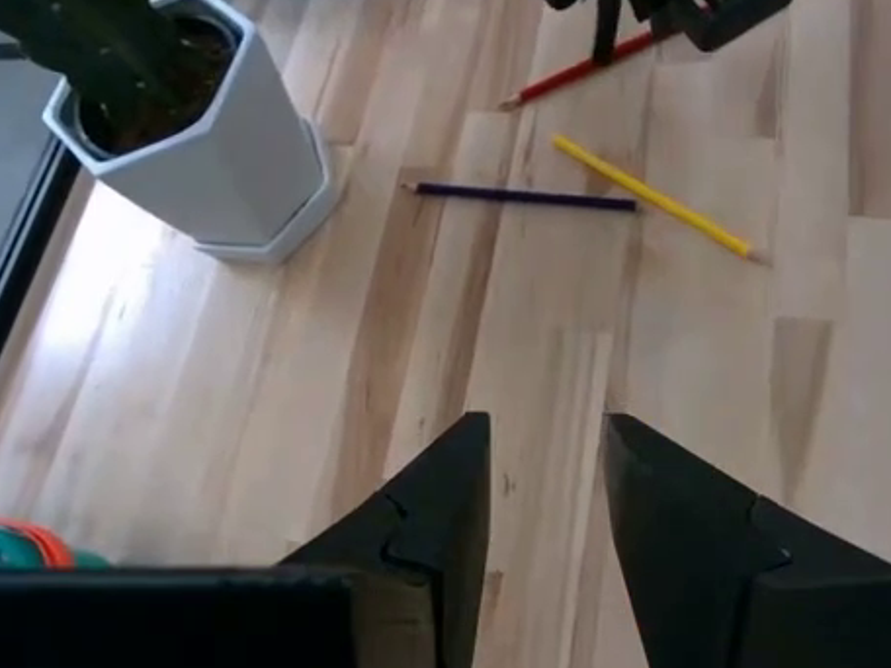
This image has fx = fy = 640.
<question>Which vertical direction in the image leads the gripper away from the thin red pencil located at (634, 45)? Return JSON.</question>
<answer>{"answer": "down"}</answer>
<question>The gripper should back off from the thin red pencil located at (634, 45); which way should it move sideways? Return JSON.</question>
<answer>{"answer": "left"}</answer>
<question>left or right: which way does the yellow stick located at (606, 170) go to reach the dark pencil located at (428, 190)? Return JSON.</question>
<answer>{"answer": "left"}</answer>
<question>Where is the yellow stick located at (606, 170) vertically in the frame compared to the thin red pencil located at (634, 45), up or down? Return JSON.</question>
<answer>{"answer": "down"}</answer>
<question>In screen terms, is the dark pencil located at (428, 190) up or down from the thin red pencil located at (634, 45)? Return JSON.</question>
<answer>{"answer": "down"}</answer>
